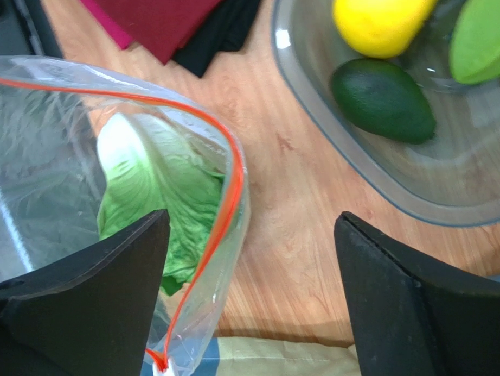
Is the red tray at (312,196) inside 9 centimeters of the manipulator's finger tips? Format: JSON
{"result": null}
